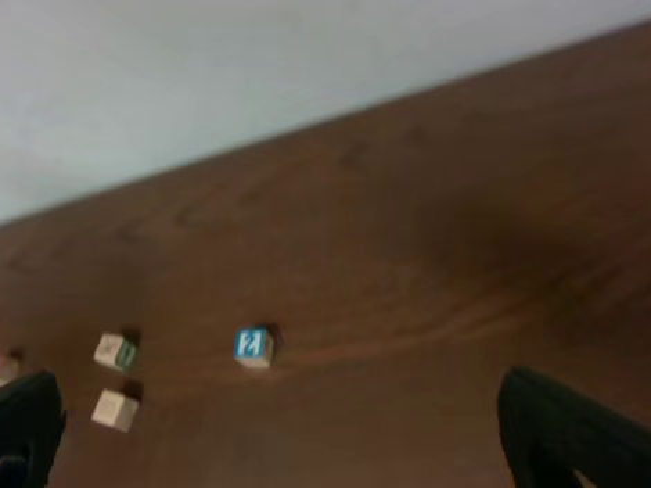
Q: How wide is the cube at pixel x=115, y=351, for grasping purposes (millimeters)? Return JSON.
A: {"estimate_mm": 42}
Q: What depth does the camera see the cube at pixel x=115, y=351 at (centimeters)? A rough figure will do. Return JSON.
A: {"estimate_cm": 50}
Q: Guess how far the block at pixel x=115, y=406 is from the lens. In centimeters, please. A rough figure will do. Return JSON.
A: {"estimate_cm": 46}
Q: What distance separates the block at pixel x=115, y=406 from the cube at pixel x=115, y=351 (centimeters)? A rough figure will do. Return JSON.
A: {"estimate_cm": 6}
